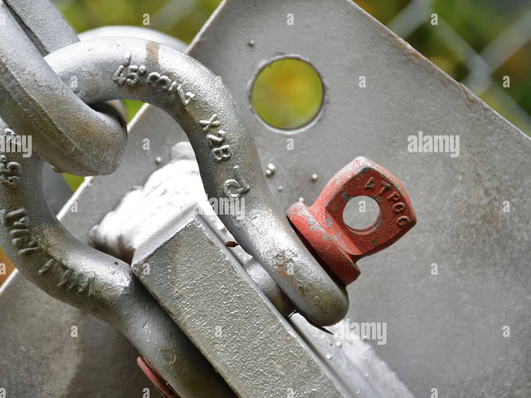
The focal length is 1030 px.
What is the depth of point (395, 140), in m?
0.405
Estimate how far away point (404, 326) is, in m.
0.402
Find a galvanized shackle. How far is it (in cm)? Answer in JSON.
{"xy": [218, 174], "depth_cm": 31.0}
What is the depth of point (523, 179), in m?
0.399
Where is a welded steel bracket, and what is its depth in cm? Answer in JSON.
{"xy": [235, 323], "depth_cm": 31.0}
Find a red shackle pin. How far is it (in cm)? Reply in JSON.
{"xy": [335, 227], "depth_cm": 31.6}
